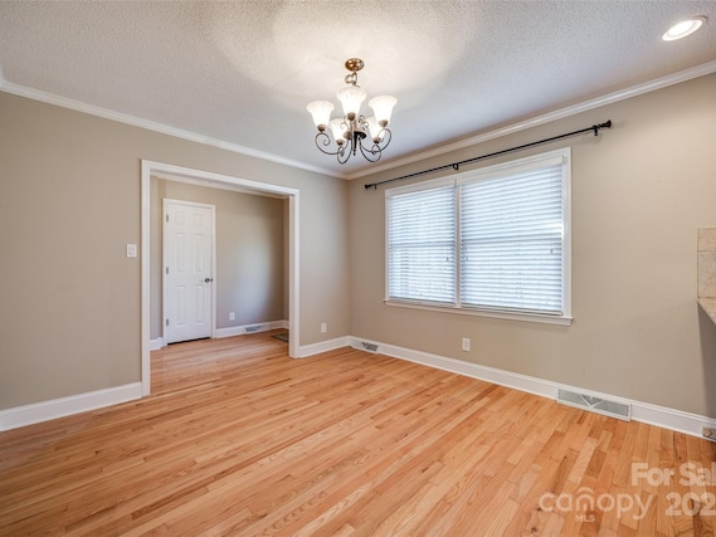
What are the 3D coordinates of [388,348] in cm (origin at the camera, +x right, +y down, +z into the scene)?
(40, 106, 421)

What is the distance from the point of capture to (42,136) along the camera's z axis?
2.50 m

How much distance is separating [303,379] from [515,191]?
2.82m

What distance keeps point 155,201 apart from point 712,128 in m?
5.87

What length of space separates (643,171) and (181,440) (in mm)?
3846

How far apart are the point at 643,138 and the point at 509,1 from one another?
5.30ft

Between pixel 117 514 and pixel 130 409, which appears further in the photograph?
pixel 130 409

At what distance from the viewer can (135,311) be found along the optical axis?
2.93 meters

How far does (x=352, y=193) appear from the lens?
186 inches

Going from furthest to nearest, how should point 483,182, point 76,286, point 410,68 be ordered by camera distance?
point 483,182 > point 76,286 > point 410,68

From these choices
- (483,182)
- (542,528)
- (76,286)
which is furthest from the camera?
(483,182)

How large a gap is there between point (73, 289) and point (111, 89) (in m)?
1.60

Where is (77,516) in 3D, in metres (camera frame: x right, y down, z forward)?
(-1.35, 1.19, 1.55)

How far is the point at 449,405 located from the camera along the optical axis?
2728 mm

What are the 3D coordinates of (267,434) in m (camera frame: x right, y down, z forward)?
(-0.64, 1.18, 2.29)

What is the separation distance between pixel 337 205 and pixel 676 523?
4167 mm

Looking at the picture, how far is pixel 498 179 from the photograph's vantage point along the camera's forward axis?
3.16 meters

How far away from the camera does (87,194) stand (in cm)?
269

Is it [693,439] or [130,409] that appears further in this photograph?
[130,409]

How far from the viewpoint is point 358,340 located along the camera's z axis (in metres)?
4.62

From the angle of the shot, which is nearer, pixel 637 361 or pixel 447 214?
pixel 637 361

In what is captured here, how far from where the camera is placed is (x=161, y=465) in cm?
194

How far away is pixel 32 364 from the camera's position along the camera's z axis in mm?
2463
